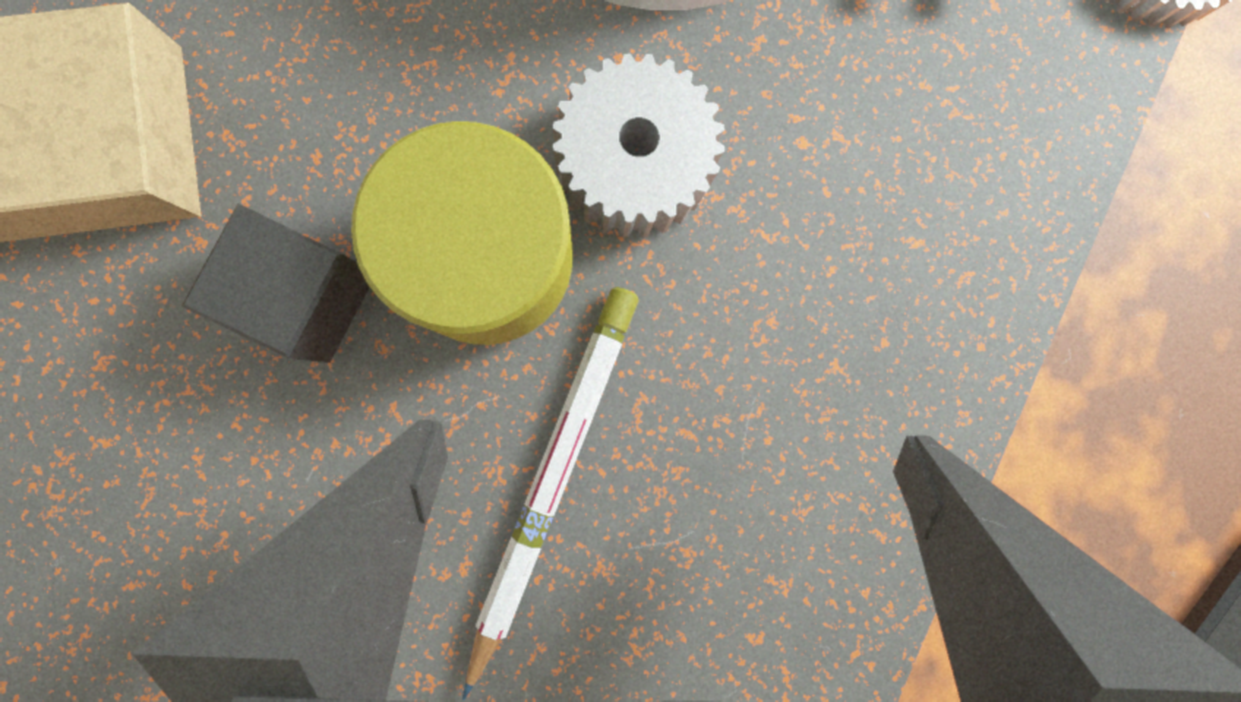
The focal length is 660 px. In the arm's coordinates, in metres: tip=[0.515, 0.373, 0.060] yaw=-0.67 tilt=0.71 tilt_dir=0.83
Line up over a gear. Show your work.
Gear: at (647, 122)
Going straight down, the gripper lands at: (651, 433)
Offset right in the image ≈ -0.004 m
Offset up in the image ≈ 0.081 m
Image right, in the arm's axes = (cos(yaw), sin(yaw)) = (cos(-0.67), sin(-0.67)) = (0.784, -0.621)
Image up, in the arm's axes = (-sin(yaw), cos(yaw)) = (0.621, 0.784)
Move = offset right * image right + offset up * image up = -0.004 * (0.784, -0.621) + 0.081 * (0.621, 0.784) = (0.047, 0.066) m
Goal = tip + move = (0.515, 0.373) + (0.047, 0.066) = (0.562, 0.439) m
Distance to move = sqrt(0.047^2 + 0.066^2) = 0.081 m
Lined up before the move (within 0.02 m)? 0.081 >= 0.02, so no
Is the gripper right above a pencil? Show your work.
Pencil: at (550, 480)
Going straight down, the gripper lands at: (651, 433)
Offset right in the image ≈ -0.026 m
Offset up in the image ≈ -0.012 m
Image right, in the arm's axes = (cos(yaw), sin(yaw)) = (cos(-0.67), sin(-0.67)) = (0.784, -0.621)
Image up, in the arm's axes = (-sin(yaw), cos(yaw)) = (0.621, 0.784)
Move = offset right * image right + offset up * image up = -0.026 * (0.784, -0.621) + (-0.012) * (0.621, 0.784) = (-0.028, 0.007) m
Goal = tip + move = (0.515, 0.373) + (-0.028, 0.007) = (0.487, 0.380) m
Distance to move = sqrt((-0.028)^2 + 0.007^2) = 0.029 m
Lined up (within 0.02 m)? 0.029 >= 0.02, so no
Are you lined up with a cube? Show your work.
Cube: at (278, 288)
Going straight down, the gripper lands at: (651, 433)
Offset right in the image ≈ -0.089 m
Offset up in the image ≈ 0.032 m
Image right, in the arm's axes = (cos(yaw), sin(yaw)) = (cos(-0.67), sin(-0.67)) = (0.784, -0.621)
Image up, in the arm's axes = (-sin(yaw), cos(yaw)) = (0.621, 0.784)
Move = offset right * image right + offset up * image up = -0.089 * (0.784, -0.621) + 0.032 * (0.621, 0.784) = (-0.050, 0.080) m
Goal = tip + move = (0.515, 0.373) + (-0.050, 0.080) = (0.465, 0.453) m
Distance to move = sqrt((-0.050)^2 + 0.080^2) = 0.094 m
Lined up (within 0.02 m)? 0.094 >= 0.02, so no
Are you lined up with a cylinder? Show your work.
Cylinder: at (464, 233)
Going straight down, the gripper lands at: (651, 433)
Offset right in the image ≈ -0.045 m
Offset up in the image ≈ 0.044 m
Image right, in the arm's axes = (cos(yaw), sin(yaw)) = (cos(-0.67), sin(-0.67)) = (0.784, -0.621)
Image up, in the arm's axes = (-sin(yaw), cos(yaw)) = (0.621, 0.784)
Move = offset right * image right + offset up * image up = -0.045 * (0.784, -0.621) + 0.044 * (0.621, 0.784) = (-0.008, 0.062) m
Goal = tip + move = (0.515, 0.373) + (-0.008, 0.062) = (0.507, 0.435) m
Distance to move = sqrt((-0.008)^2 + 0.062^2) = 0.063 m
Lined up (within 0.02 m)? 0.063 >= 0.02, so no
